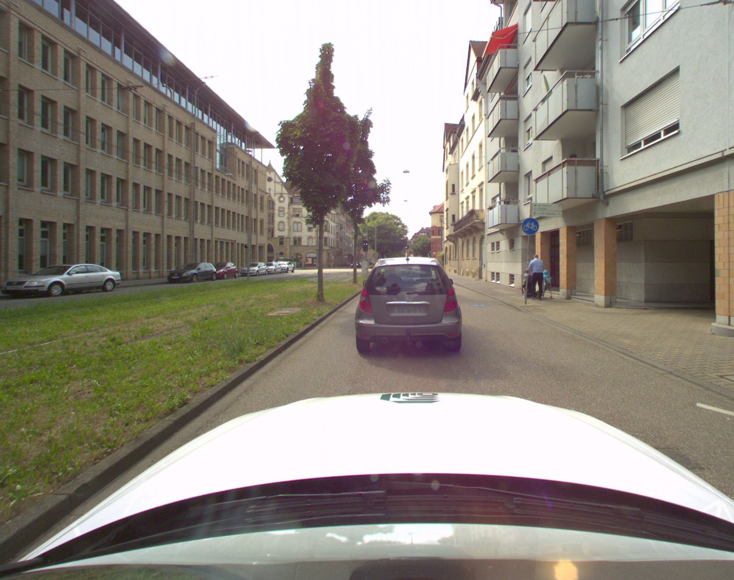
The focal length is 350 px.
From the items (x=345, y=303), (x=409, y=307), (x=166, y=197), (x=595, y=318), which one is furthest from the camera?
(x=166, y=197)

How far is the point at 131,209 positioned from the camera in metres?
27.1

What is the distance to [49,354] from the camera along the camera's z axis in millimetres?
6286

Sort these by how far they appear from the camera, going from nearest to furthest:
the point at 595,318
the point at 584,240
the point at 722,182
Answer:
the point at 722,182 < the point at 595,318 < the point at 584,240

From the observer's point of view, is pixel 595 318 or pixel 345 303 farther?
pixel 345 303

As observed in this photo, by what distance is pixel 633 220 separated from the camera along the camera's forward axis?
1073 cm

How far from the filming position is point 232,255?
4286 centimetres

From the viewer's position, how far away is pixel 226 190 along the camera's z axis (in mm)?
41224

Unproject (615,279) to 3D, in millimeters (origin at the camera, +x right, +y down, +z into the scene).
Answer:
(7853, -305, 10338)

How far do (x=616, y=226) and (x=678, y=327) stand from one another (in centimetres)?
627

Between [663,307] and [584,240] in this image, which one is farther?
[584,240]

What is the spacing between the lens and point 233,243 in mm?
42793

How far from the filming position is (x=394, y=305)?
5.59 m

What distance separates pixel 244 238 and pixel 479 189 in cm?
3019

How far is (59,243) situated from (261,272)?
18293 millimetres

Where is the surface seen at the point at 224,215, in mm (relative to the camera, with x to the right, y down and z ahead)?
(-15444, -8185, 40276)

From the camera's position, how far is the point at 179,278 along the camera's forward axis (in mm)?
26333

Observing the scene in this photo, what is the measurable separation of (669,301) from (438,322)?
9698 mm

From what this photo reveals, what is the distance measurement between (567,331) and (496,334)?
1895mm

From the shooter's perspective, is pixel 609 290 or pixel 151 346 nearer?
pixel 151 346

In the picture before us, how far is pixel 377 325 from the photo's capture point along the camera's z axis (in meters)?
5.61

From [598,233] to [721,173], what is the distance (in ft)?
14.7

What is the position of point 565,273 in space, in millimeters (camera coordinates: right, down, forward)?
(7810, -616, 13078)
